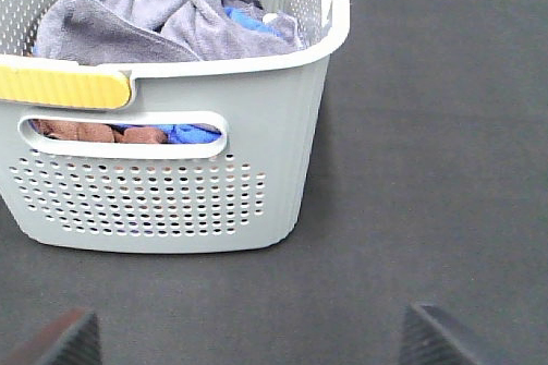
Depth aside, aligning with the bright blue cloth at (236, 15) needs a move of 0 cm left and 6 cm up.
Looking down the gripper's axis, the fingertips are behind the bright blue cloth at (236, 15) by 44 cm.
